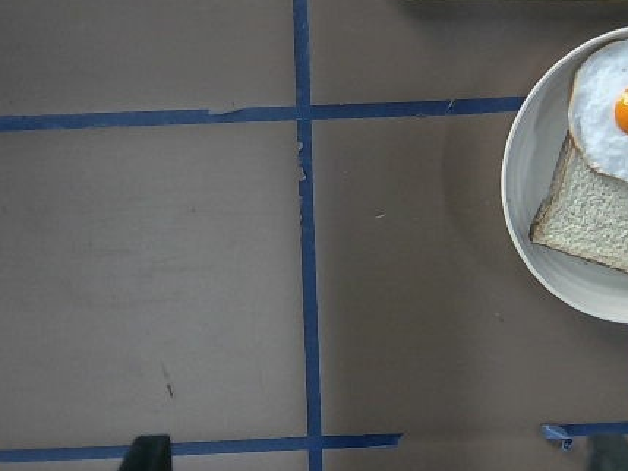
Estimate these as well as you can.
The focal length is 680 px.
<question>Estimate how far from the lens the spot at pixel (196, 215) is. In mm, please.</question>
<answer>474 mm</answer>
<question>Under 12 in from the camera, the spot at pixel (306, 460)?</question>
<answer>no</answer>
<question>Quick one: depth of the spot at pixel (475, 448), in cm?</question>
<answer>50.4 cm</answer>
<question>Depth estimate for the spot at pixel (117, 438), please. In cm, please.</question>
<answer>50.1 cm</answer>
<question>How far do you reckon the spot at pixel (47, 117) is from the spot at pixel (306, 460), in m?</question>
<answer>0.305 m</answer>
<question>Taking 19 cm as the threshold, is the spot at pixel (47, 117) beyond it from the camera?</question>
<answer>yes</answer>
